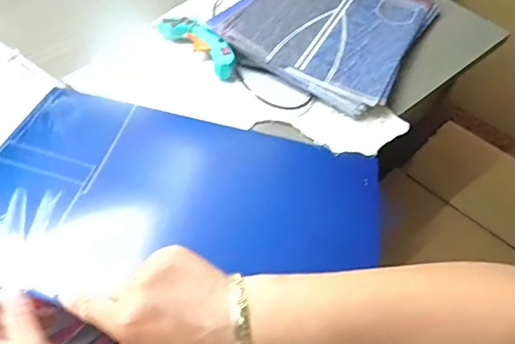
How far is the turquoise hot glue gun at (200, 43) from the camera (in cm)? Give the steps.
Edge pixels: (160, 20), (234, 74)
Actual size ≈ 11.7 cm
Size in the image = √((234 - 160)² + (74 - 20)²) = 92 px
Focal length ≈ 480 px
Depth = focal length · actual size / size in the image = 480 · 11.7 / 92 = 61.0 cm
